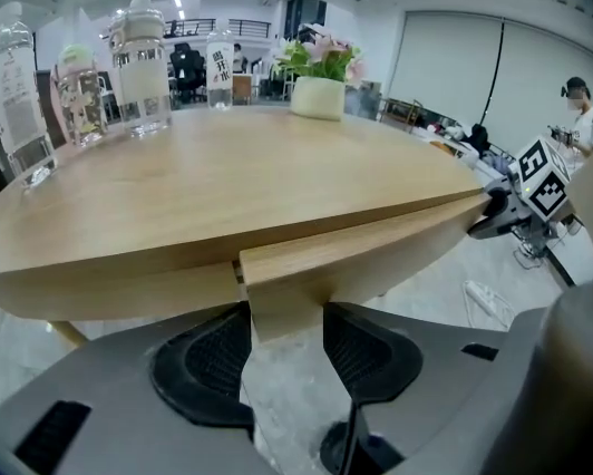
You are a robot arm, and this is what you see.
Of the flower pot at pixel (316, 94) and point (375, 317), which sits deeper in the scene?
The farther one is the flower pot at pixel (316, 94).
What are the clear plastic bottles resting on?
The bottles are on the wooden table.
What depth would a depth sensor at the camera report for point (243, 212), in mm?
About 65 millimeters from the camera.
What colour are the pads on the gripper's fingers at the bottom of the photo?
Black
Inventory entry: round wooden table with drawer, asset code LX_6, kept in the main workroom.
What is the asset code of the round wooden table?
LX_6
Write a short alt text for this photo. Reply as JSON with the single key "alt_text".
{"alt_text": "Wide-angle view of gripper jaws at the edge of a round wooden table with bottles and a potted flower arrangement on it"}
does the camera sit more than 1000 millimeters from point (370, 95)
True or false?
true
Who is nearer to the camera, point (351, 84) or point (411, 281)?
Point (351, 84) is the nearer one.
